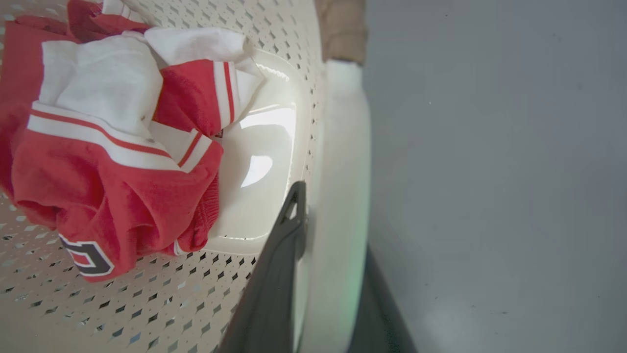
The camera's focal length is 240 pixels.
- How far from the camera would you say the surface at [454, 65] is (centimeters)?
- 22.9 cm
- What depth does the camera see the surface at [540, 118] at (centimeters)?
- 22.3 cm
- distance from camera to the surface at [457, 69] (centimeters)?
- 22.9 cm
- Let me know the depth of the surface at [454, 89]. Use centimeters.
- 23.0 cm
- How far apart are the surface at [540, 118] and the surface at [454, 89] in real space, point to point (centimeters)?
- 8.7 cm
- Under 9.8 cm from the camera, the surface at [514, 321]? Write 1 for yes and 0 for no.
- 0
